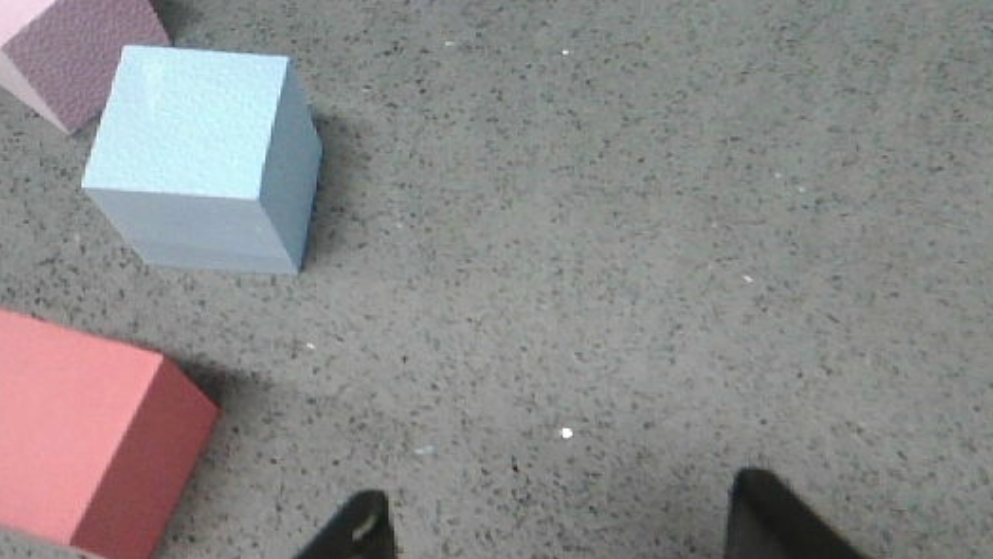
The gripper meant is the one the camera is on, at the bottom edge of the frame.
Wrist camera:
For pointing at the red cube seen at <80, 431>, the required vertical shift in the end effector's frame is down.
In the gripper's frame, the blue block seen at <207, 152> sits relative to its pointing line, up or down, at 0.4 cm up.
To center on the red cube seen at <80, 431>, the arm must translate left.
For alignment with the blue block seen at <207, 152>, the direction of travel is left.
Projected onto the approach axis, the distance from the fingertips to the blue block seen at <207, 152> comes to 22.0 cm.
